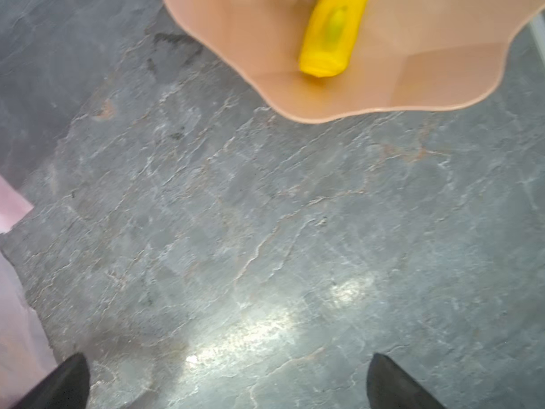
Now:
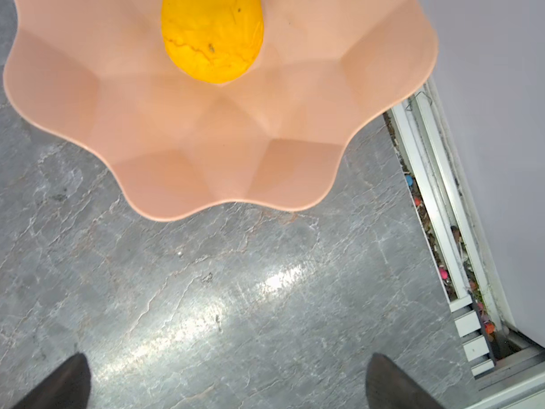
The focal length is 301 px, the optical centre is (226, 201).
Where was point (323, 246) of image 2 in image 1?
[455, 187]
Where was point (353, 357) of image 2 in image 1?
[491, 324]
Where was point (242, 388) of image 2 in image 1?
[356, 353]
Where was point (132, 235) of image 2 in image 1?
[245, 174]
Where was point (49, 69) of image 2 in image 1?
out of view
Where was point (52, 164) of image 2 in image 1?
[173, 102]
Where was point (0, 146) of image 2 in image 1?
[126, 87]
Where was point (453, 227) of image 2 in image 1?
out of view
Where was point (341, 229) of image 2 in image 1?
[477, 167]
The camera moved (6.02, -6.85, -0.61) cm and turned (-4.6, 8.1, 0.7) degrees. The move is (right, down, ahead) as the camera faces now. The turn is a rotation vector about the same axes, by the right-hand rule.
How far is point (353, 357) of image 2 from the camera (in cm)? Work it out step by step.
In image 1: (491, 324)
Lens distortion: small, but non-square pixels can throw off triangulation
Depth ≈ 28.5 cm
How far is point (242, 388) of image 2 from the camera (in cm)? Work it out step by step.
In image 1: (356, 353)
Lens distortion: small, but non-square pixels can throw off triangulation
Depth ≈ 28.9 cm
